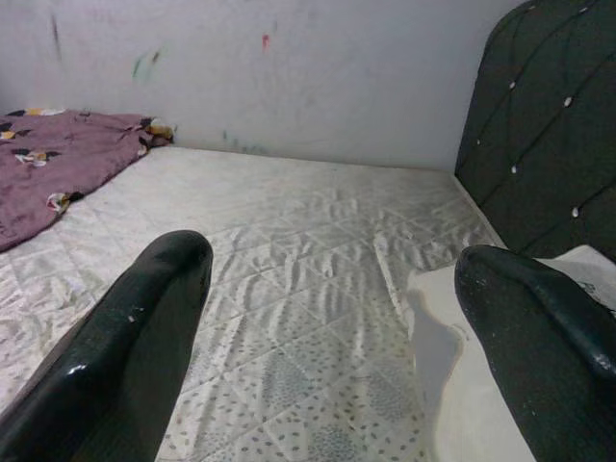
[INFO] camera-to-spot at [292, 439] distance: 482 millimeters.
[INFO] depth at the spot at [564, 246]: 722 millimeters.
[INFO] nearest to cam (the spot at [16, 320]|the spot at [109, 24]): The spot at [16, 320].
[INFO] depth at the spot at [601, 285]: 549 millimeters.
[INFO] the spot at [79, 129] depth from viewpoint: 1328 millimeters.
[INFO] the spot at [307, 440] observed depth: 484 millimeters.
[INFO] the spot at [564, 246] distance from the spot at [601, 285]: 188 millimeters.
